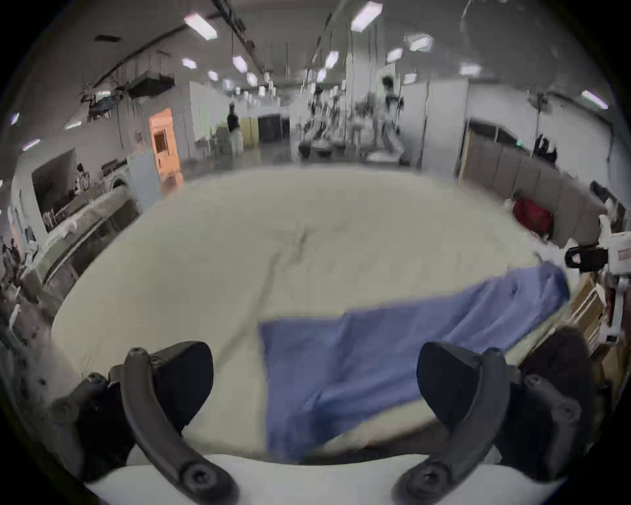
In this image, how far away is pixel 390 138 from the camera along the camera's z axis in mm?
2203

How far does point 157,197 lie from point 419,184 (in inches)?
116.60

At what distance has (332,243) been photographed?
0.395m

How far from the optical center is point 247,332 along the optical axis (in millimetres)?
231

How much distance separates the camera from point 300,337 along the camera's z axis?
8.98 inches

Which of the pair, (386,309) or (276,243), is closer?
(386,309)

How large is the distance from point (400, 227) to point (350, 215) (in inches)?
5.45

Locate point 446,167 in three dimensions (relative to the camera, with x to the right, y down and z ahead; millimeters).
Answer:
(2081, -1368, 2291)

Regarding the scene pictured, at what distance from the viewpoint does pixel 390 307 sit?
0.262 metres

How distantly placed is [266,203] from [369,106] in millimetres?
2285

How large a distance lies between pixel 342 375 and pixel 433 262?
0.289 m

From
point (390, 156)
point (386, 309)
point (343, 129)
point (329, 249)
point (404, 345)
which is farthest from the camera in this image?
point (343, 129)

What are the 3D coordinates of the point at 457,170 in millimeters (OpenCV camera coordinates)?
(2195, -1284, 2169)

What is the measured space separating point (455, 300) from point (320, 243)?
0.287 metres

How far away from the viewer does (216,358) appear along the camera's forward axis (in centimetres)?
19.7

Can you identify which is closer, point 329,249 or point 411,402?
point 411,402

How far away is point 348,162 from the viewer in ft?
11.056

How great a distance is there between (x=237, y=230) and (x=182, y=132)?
727.9 centimetres

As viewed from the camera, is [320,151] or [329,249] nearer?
[329,249]

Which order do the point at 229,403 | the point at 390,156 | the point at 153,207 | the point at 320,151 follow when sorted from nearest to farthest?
the point at 229,403 → the point at 153,207 → the point at 390,156 → the point at 320,151

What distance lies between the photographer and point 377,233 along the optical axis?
0.429 meters

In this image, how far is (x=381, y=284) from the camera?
0.986 feet

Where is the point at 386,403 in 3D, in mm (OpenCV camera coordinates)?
(83, 176, 162)
